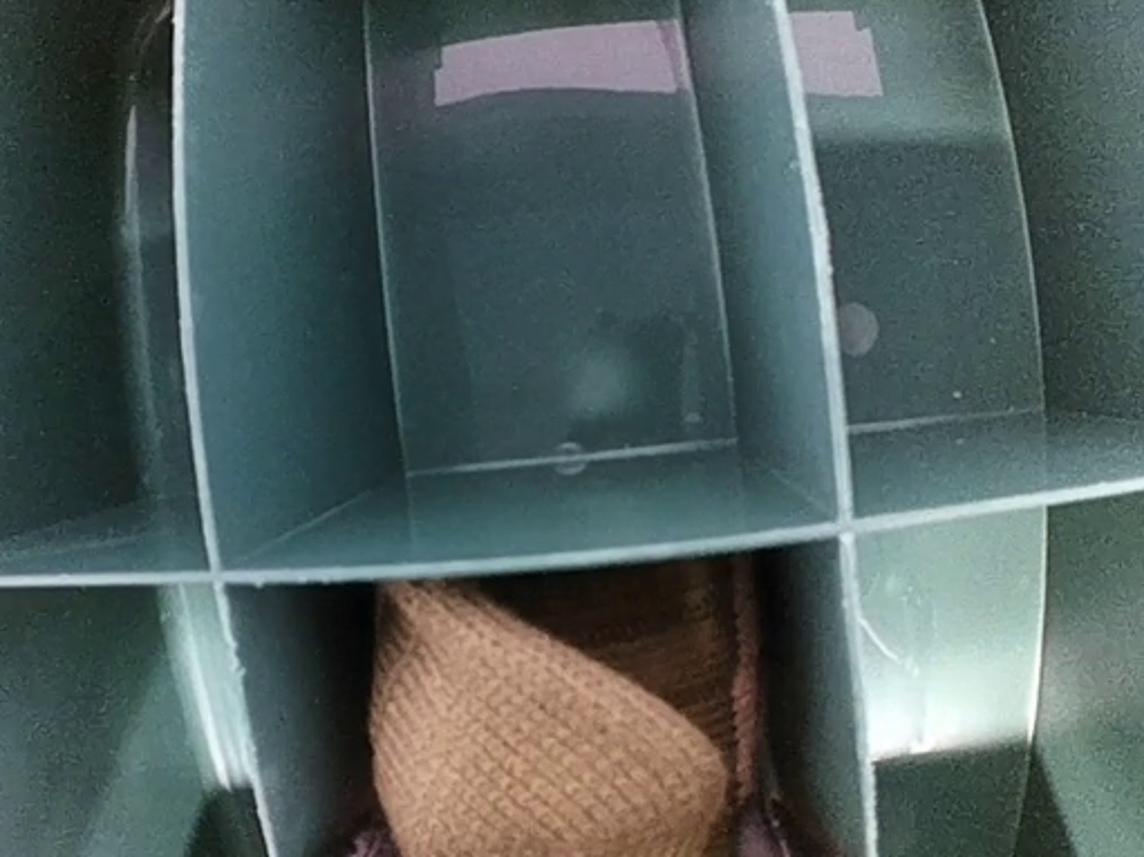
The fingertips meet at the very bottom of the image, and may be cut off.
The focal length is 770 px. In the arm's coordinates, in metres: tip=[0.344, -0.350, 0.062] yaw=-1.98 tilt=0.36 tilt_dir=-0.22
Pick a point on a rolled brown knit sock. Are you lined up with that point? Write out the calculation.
Rolled brown knit sock: pixel (542, 782)
Going straight down, the gripper lands at: (572, 837)
Offset right in the picture ~ -0.002 m
Offset up in the picture ~ 0.017 m
Picture right, in the arm's axes = (cos(yaw), sin(yaw)) = (cos(-1.98), sin(-1.98)) = (-0.398, -0.917)
Picture up, in the arm's axes = (-sin(yaw), cos(yaw)) = (0.917, -0.398)
Move = offset right * picture right + offset up * picture up = -0.002 * (-0.398, -0.917) + 0.017 * (0.917, -0.398) = (0.016, -0.005) m
Target = tip + move = (0.344, -0.350) + (0.016, -0.005) = (0.360, -0.355) m
Length of the move = sqrt(0.016**2 + (-0.005)**2) = 0.017 m
Lined up (within 0.02 m)? 0.017 < 0.02, so yes
